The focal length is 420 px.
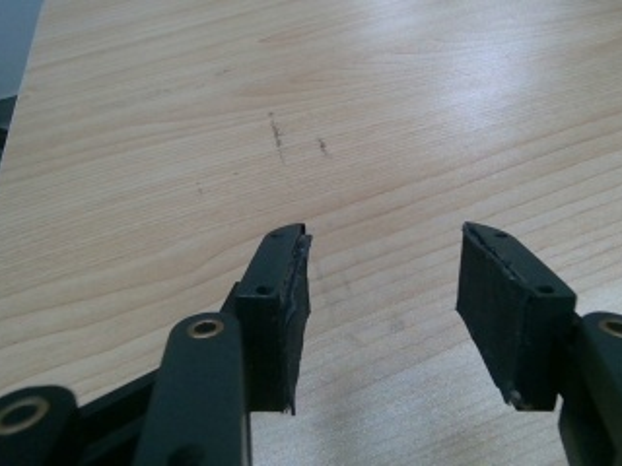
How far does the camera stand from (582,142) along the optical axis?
7.38 inches

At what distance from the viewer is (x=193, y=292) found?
6.89 inches

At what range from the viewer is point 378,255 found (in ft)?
0.558

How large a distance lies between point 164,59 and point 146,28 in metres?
0.053

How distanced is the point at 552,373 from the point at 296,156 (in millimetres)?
163

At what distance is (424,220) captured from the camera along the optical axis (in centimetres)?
17.6

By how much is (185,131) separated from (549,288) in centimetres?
21.3

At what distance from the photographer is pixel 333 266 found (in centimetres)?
17.0

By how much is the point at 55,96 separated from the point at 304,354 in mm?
250

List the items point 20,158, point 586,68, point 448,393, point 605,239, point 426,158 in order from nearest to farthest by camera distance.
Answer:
point 448,393
point 605,239
point 426,158
point 586,68
point 20,158

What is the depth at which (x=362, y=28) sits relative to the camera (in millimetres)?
278

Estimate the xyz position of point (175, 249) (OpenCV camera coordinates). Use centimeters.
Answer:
(-5.9, 0.7, 19.0)

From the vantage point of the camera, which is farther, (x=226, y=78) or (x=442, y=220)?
(x=226, y=78)

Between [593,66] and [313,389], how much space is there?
0.224 metres

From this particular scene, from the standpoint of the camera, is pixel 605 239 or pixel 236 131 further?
pixel 236 131

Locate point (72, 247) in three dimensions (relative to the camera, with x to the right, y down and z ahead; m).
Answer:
(-0.109, 0.007, 0.201)

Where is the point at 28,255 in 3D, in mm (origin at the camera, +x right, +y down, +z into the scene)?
(-130, 10, 203)

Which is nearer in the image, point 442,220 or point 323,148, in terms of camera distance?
point 442,220

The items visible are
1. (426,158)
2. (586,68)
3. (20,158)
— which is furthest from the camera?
(20,158)

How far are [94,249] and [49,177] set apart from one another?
6.7 cm

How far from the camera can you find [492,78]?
0.742 ft

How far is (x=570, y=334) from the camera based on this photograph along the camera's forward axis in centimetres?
7.0

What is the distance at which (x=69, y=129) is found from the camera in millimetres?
260
